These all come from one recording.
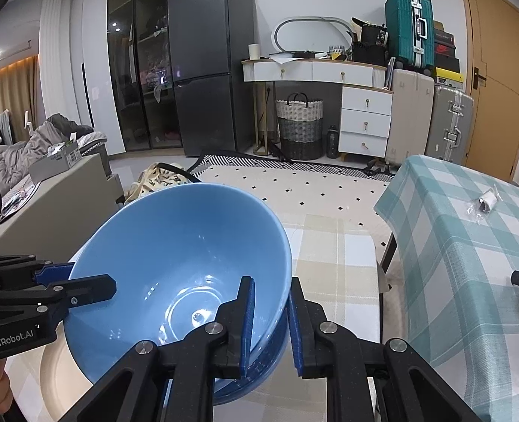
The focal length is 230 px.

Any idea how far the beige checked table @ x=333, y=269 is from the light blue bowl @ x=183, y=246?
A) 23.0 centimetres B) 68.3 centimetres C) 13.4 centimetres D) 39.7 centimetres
A) 23.0 centimetres
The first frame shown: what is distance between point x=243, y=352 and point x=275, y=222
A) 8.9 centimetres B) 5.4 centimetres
A) 8.9 centimetres
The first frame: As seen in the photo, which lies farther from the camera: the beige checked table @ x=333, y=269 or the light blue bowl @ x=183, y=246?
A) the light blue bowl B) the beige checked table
B) the beige checked table
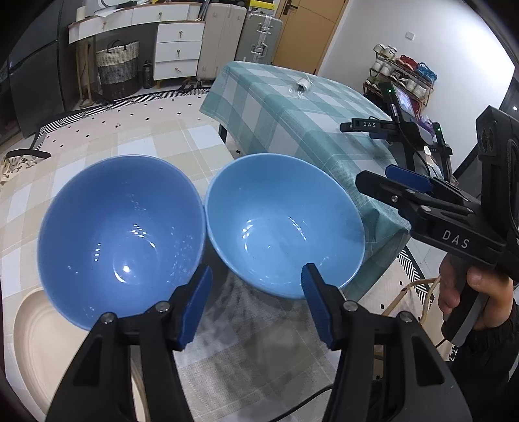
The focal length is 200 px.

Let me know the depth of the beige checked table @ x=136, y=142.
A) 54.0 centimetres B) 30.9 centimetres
B) 30.9 centimetres
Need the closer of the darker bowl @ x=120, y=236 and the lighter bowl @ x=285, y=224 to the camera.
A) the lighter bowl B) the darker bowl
B) the darker bowl
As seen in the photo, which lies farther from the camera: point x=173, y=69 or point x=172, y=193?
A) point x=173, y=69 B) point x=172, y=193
A) point x=173, y=69
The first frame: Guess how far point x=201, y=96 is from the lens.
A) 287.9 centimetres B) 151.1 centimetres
B) 151.1 centimetres
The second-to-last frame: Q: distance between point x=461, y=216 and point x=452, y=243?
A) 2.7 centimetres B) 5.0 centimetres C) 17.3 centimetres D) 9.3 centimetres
D) 9.3 centimetres
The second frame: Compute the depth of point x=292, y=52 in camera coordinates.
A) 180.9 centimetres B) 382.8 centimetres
A) 180.9 centimetres
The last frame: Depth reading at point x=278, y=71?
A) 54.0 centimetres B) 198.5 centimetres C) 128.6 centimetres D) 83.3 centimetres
A) 54.0 centimetres
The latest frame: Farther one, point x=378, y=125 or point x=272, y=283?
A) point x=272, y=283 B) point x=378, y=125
B) point x=378, y=125
